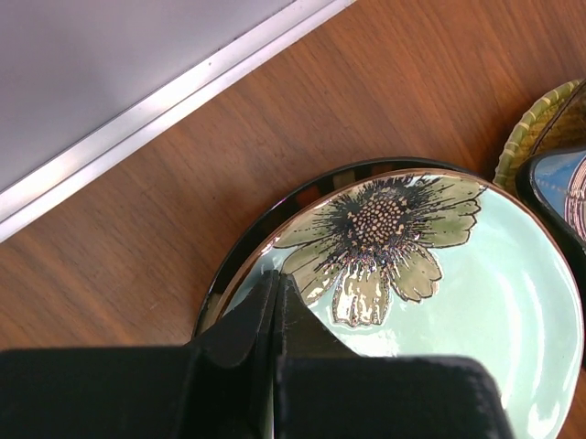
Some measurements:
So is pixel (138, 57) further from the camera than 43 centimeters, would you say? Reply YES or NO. NO
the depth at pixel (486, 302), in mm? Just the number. 186
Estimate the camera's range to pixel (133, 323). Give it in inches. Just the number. 8.2
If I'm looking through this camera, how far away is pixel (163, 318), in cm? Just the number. 21.1
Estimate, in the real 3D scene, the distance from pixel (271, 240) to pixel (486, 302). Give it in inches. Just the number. 4.8
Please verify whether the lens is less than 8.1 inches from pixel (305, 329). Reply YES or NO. YES
